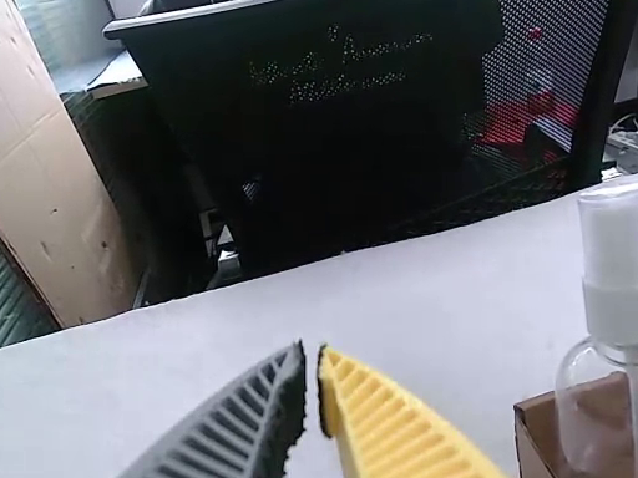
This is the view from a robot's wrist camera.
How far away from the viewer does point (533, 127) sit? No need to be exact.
23 inches.
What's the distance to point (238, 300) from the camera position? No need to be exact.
16 inches.
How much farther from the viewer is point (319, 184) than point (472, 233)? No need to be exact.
7 inches.
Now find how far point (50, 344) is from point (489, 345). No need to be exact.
12 inches.
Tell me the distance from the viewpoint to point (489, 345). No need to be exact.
13 inches.
